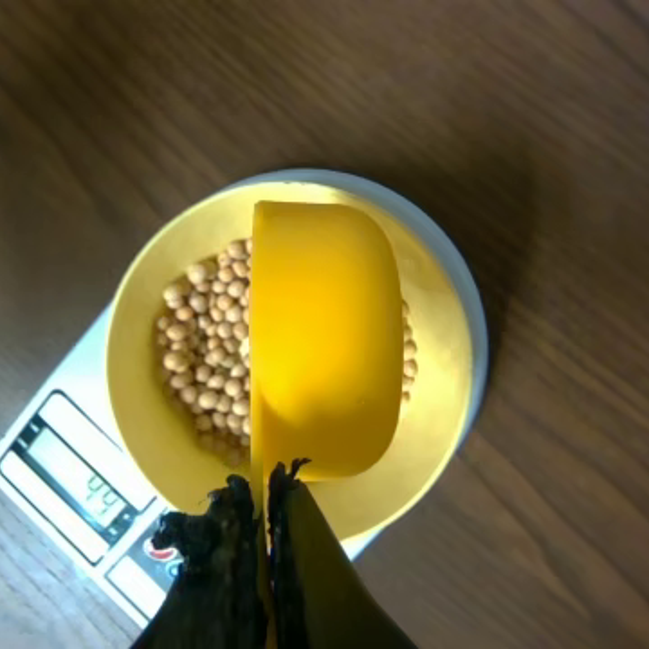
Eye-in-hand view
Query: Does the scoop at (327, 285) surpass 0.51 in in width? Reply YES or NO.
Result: YES.
